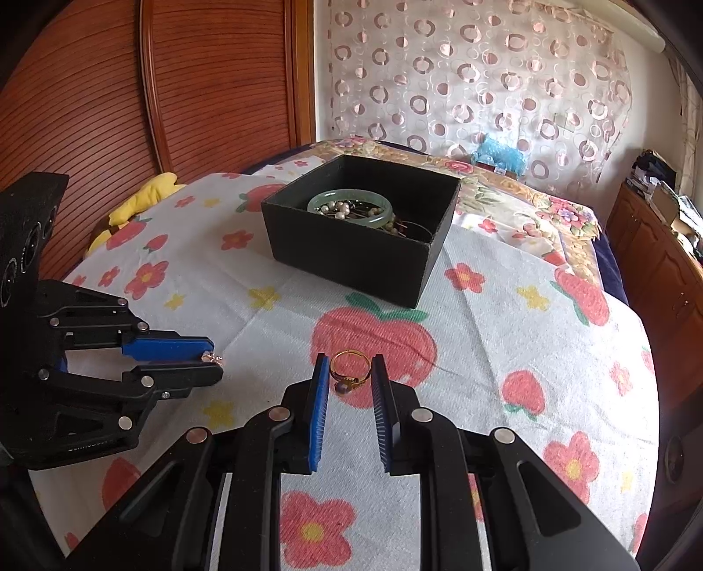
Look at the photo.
From the camera's point of view, is the spot at (370, 124) more than 90 centimetres away?
A: Yes B: No
-> A
Less than 100 centimetres from the camera: is that where the yellow plush toy @ (140, 197) is?
A: No B: Yes
-> B
what is the distance from camera to the spot at (405, 127) minus the distance to the spot at (559, 161)
A: 25 centimetres B: 47 centimetres
-> B
Measure the straight-line distance from the spot at (405, 127) to the yellow plush toy @ (140, 197).
A: 188 centimetres B: 312 centimetres C: 517 centimetres D: 858 centimetres
-> A
